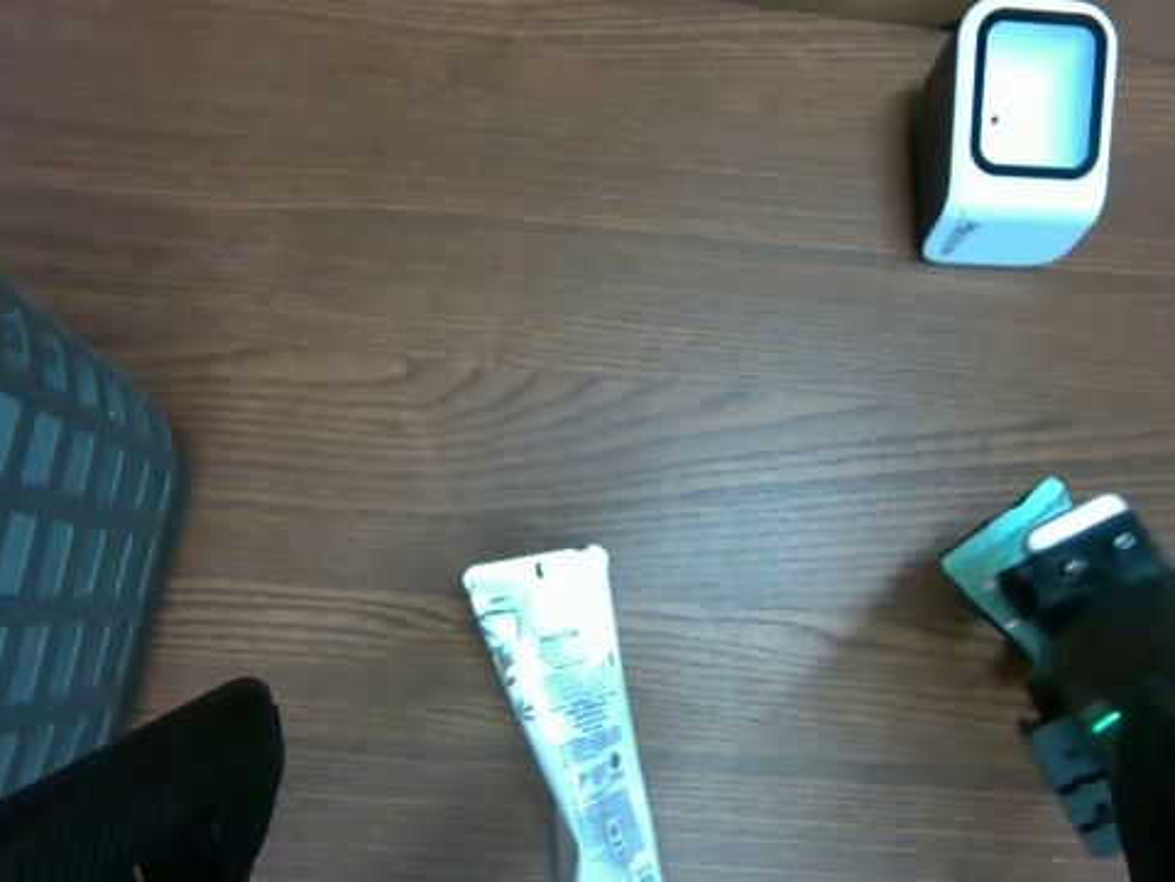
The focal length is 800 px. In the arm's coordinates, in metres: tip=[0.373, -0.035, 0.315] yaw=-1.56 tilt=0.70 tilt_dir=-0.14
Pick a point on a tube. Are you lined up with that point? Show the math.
Tube: at (537, 596)
Where the gripper would land if lowered straight down: (605, 656)
Error right in the image ≈ -0.034 m
Error up in the image ≈ 0.028 m
Image right, in the arm's axes = (cos(yaw), sin(yaw)) = (cos(-1.56), sin(-1.56)) = (0.011, -1.000)
Image up, in the arm's axes = (-sin(yaw), cos(yaw)) = (1.000, 0.011)
Move = error right × image right + error up × image up = -0.034 × (0.011, -1.000) + 0.028 × (1.000, 0.011) = (0.028, 0.034) m
Target = tip + move = (0.373, -0.035) + (0.028, 0.034) = (0.401, -0.001) m
Length of the move = √(0.028² + 0.034²) = 0.044 m
Lined up (within 0.02 m)? 0.044 ≥ 0.02, so no
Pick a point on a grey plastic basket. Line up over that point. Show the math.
Grey plastic basket: at (40, 466)
Where the gripper would land if lowered straight down: (605, 656)
Error right in the image ≈ -0.195 m
Error up in the image ≈ 0.064 m
Image right, in the arm's axes = (cos(yaw), sin(yaw)) = (cos(-1.56), sin(-1.56)) = (0.011, -1.000)
Image up, in the arm's axes = (-sin(yaw), cos(yaw)) = (1.000, 0.011)
Move = error right × image right + error up × image up = -0.195 × (0.011, -1.000) + 0.064 × (1.000, 0.011) = (0.062, 0.196) m
Target = tip + move = (0.373, -0.035) + (0.062, 0.196) = (0.435, 0.161) m
Length of the move = √(0.062² + 0.196²) = 0.206 m
Lined up before the move (within 0.02 m)? 0.206 ≥ 0.02, so no
